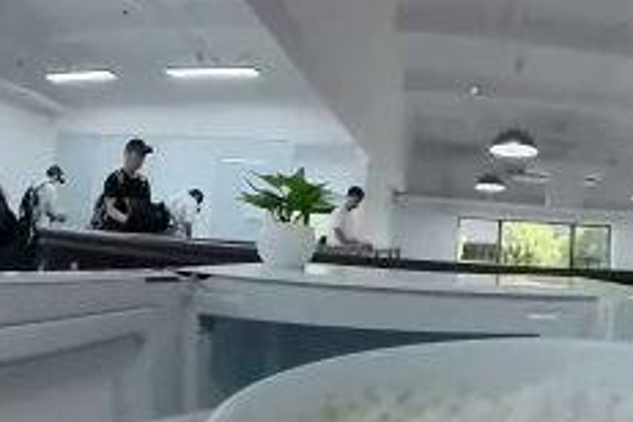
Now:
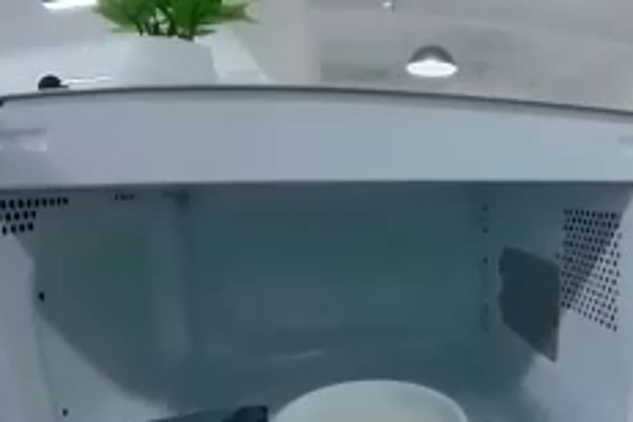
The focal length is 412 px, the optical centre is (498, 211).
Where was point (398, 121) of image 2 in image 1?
[401, 305]
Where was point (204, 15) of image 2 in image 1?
[311, 203]
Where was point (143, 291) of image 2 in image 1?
[259, 357]
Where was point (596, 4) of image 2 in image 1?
out of view
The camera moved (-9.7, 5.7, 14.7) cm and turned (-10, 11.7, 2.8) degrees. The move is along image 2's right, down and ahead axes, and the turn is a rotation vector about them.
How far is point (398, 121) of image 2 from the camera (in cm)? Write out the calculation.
Match in image 1: (401, 305)
Lens distortion: small
With the camera's turn undone = (401, 305) rotated by (10, -11.7, -2.8) degrees = (313, 242)
Parallax in y = 242 - 121 = 121 px
Pixels from centre = 242 - 211 = 31 px
Depth = (focal length * move down - pixels from centre * move ahead) / parallax = (412 * 5.7 - 31 * 14.7) / 121 = (2348.4 - 455.7) / 121 = 1892.7 / 121 = 15.6 cm
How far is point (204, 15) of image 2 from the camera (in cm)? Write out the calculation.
Match in image 1: (311, 203)
Lens distortion: too large to triangulate
Depth ~ 19.7 cm
